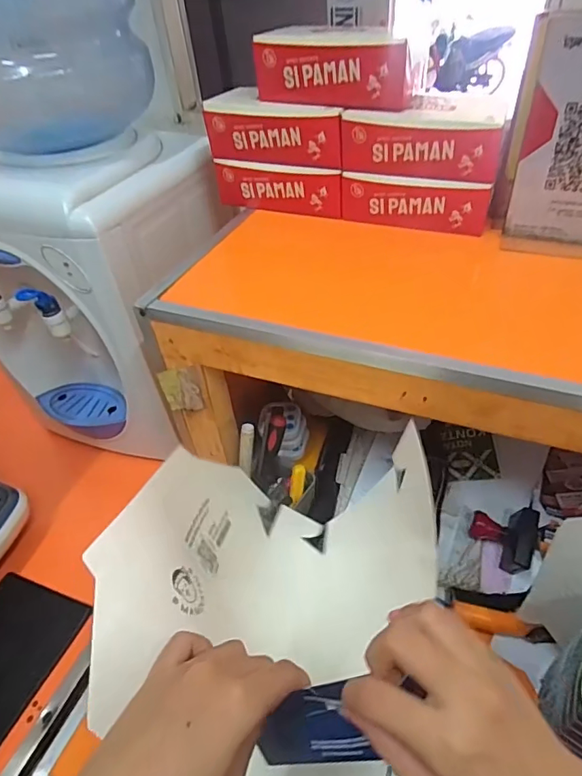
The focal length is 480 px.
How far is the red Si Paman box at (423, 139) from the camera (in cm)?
54.0
